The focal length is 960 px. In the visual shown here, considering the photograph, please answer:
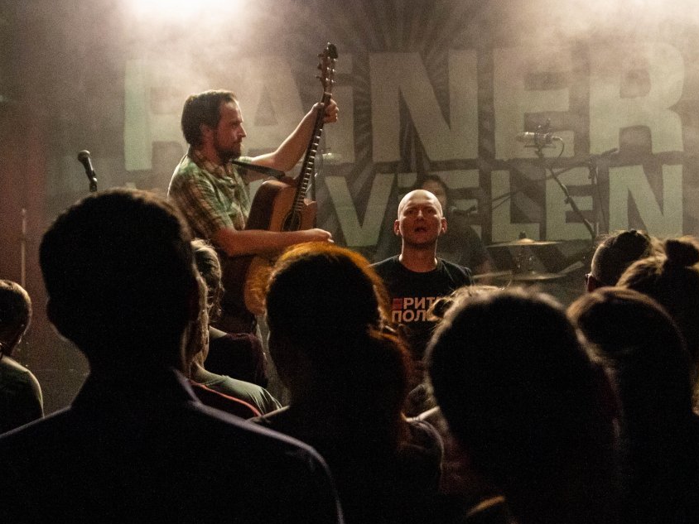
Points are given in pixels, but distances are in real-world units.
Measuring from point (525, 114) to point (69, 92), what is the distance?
4.10 meters

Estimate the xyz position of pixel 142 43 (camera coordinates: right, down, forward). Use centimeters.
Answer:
(-184, -195, 878)

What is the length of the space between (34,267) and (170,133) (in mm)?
1699

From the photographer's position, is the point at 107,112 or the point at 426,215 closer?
the point at 426,215

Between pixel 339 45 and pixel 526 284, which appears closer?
pixel 526 284

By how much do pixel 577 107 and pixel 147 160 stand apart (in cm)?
392

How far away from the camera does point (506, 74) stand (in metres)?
8.58

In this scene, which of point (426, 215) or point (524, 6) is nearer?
point (426, 215)

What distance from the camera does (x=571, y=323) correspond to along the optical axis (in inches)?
38.9

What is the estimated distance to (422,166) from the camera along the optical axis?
874 centimetres

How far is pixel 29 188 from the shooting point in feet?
28.2

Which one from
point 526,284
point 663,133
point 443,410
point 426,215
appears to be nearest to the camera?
point 443,410

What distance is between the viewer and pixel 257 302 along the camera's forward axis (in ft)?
15.2

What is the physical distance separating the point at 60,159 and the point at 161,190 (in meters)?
1.00

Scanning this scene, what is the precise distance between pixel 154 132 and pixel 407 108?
7.63 ft

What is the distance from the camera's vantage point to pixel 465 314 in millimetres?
984

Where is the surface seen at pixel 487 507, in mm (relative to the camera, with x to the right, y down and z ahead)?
(168, 299, 1152)

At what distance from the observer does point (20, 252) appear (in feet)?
27.8

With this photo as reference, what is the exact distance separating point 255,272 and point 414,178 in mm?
4179

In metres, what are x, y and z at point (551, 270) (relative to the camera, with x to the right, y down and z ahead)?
(1.55, 0.06, 7.31)

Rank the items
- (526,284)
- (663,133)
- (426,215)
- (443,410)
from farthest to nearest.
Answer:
(663,133)
(526,284)
(426,215)
(443,410)

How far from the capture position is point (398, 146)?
8778 mm

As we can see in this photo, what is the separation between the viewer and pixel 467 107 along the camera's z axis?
342 inches
